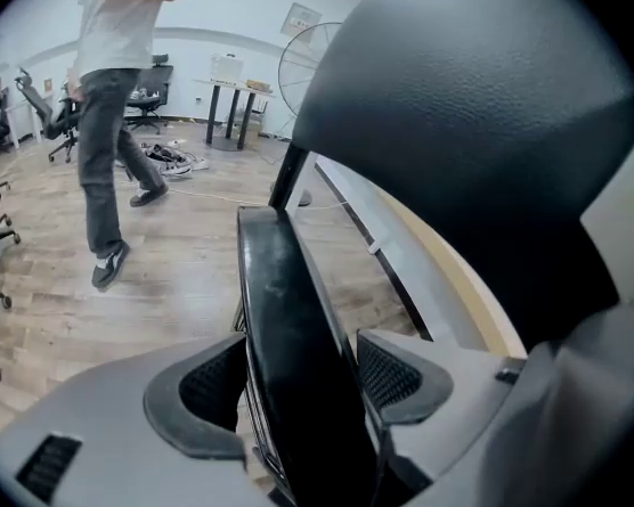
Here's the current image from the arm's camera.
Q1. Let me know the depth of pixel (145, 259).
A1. ~656 millimetres

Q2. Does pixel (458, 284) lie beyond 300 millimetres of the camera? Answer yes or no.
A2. No

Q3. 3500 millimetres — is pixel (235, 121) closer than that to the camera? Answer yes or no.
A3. Yes

